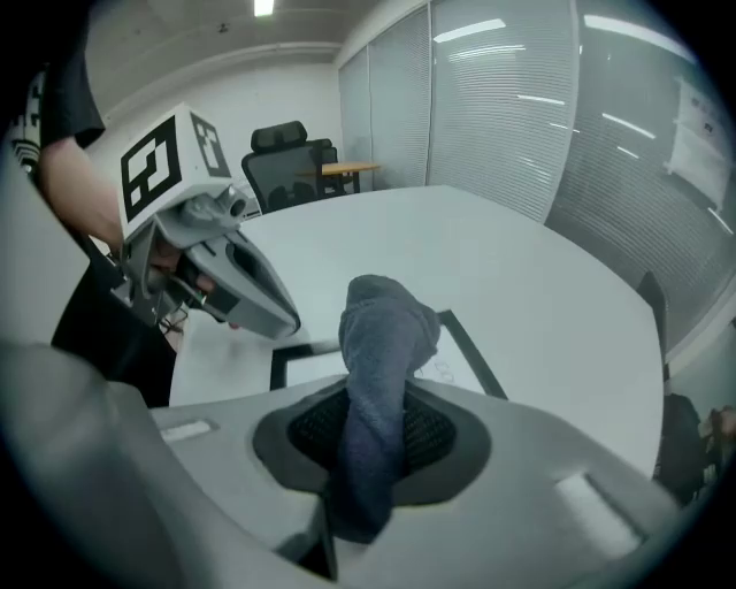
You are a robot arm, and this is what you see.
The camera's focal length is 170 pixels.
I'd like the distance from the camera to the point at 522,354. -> It's about 15.4 centimetres away.
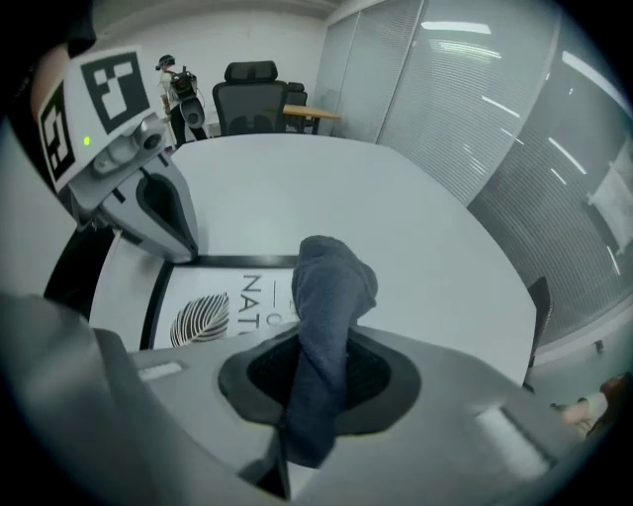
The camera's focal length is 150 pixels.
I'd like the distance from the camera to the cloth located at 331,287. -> It's about 9.2 centimetres away.
